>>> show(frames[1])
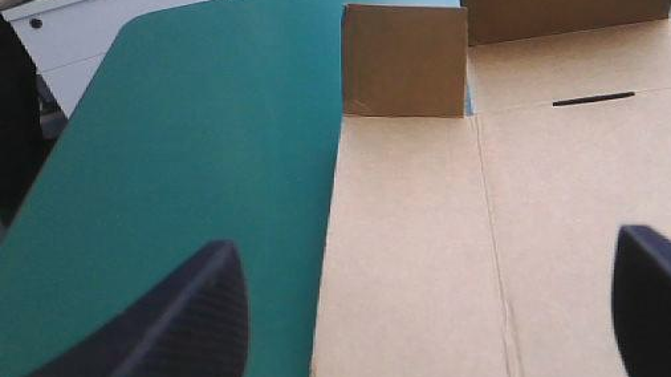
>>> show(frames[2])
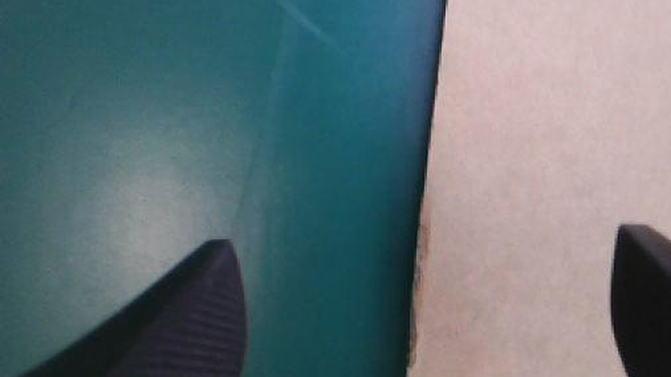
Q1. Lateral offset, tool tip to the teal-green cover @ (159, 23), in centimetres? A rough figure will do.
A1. That's 9 cm left.

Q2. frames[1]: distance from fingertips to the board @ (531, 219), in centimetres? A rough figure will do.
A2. My estimate: 28 cm.

